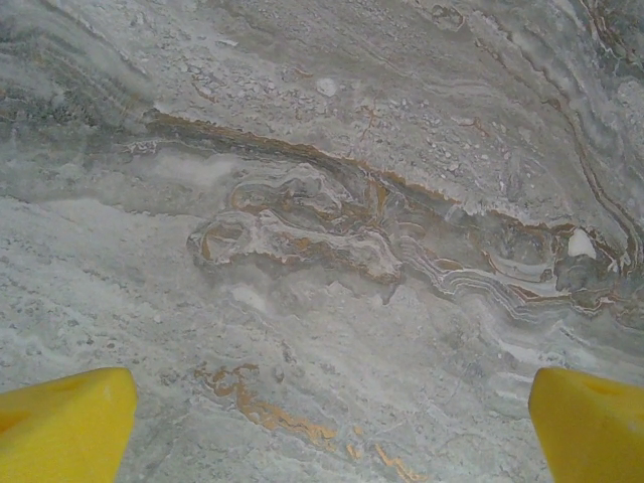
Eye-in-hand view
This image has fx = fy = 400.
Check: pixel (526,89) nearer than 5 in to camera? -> no
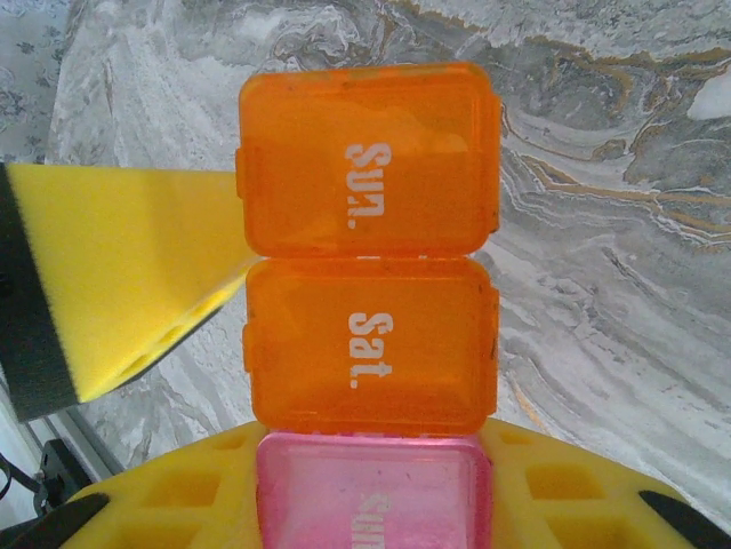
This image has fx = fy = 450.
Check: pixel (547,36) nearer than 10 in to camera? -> yes
